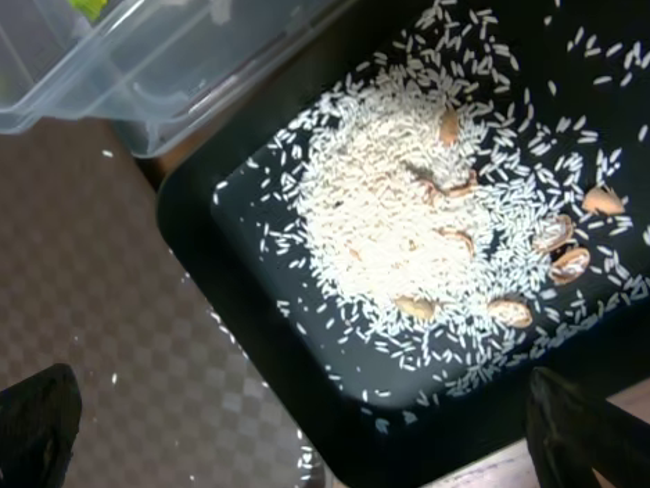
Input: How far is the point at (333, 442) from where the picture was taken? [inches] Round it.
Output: approximately 9 in
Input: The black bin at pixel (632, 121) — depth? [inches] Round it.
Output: approximately 8 in
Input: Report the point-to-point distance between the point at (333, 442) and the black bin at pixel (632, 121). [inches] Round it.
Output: approximately 8 in
